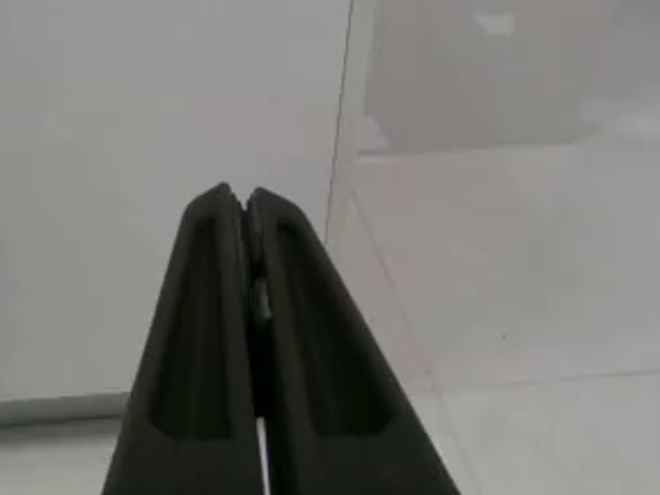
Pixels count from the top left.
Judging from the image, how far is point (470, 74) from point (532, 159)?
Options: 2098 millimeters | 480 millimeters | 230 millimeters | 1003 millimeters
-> 230 millimeters
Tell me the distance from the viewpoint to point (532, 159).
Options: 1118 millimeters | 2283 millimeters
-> 1118 millimeters
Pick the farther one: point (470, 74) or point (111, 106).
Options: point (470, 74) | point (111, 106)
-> point (470, 74)
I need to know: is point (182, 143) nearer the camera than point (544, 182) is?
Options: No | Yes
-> Yes
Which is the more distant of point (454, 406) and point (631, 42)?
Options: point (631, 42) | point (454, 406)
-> point (631, 42)
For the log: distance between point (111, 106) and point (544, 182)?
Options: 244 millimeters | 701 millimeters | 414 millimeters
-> 701 millimeters
